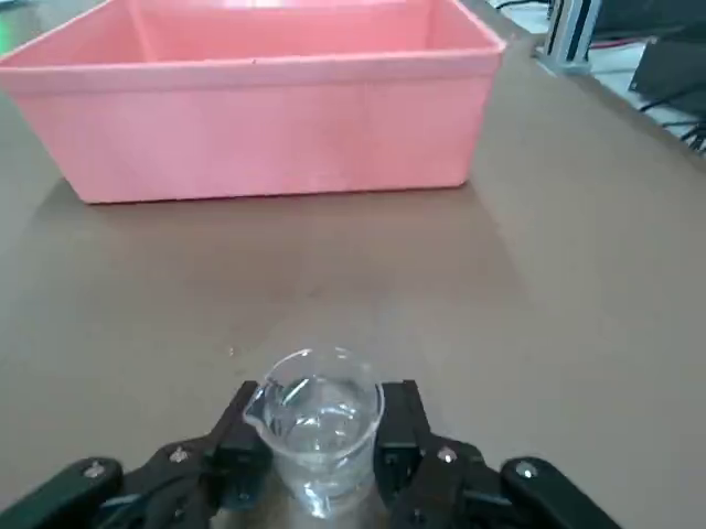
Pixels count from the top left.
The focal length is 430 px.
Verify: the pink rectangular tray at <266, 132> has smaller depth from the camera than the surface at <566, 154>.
yes

